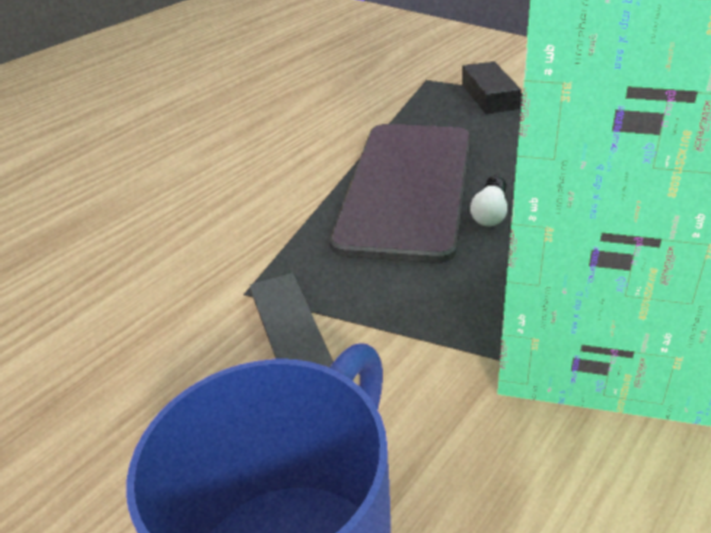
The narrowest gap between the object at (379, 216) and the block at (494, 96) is 4.1 centimetres.
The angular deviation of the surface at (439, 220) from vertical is 90°.
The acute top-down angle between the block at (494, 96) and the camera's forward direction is 9°.
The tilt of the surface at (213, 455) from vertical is 1°.
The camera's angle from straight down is 51°.
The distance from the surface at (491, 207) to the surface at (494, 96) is 16.1 centimetres.
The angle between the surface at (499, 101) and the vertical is 0°.
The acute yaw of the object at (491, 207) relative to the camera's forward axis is 22°.
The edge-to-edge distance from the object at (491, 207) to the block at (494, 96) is 12.0 centimetres.
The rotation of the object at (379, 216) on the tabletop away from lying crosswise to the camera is 79°.
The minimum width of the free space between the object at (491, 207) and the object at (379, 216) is 0.7 centimetres.
